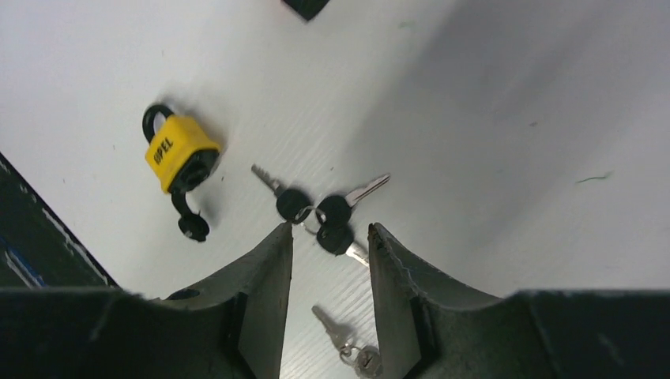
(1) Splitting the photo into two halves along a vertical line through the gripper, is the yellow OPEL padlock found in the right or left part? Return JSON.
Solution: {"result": "left"}
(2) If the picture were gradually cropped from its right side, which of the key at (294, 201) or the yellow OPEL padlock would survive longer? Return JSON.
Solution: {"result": "the yellow OPEL padlock"}
